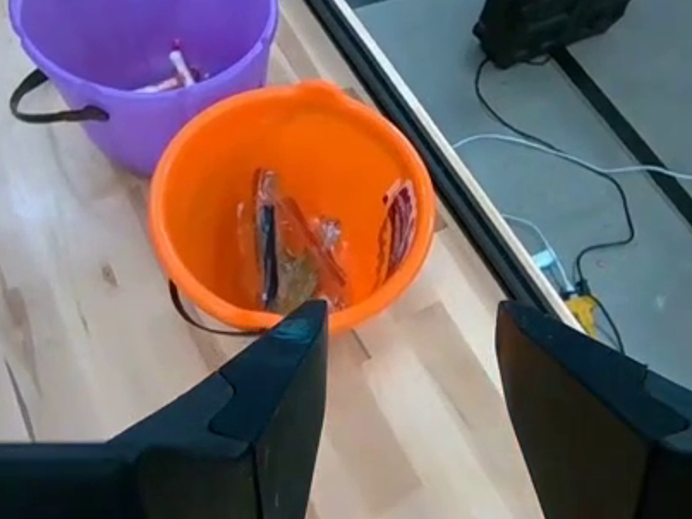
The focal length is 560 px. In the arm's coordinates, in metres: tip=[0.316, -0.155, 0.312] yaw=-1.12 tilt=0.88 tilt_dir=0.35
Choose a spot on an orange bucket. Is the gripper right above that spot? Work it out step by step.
Orange bucket: pixel (196, 196)
Spot straight below the gripper: (333, 489)
Gap right in the image ≈ -0.100 m
Gap up in the image ≈ 0.163 m
Image right, in the arm's axes = (cos(yaw), sin(yaw)) = (cos(-1.12), sin(-1.12)) = (0.436, -0.900)
Image up, in the arm's axes = (-sin(yaw), cos(yaw)) = (0.900, 0.436)
Move = gap right × image right + gap up × image up = -0.100 × (0.436, -0.900) + 0.163 × (0.900, 0.436) = (0.103, 0.161) m
Goal = tip + move = (0.316, -0.155) + (0.103, 0.161) = (0.419, 0.006) m
Length of the move = √(0.103² + 0.161²) = 0.191 m
Lined up (within 0.02 m)? 0.191 ≥ 0.02, so no
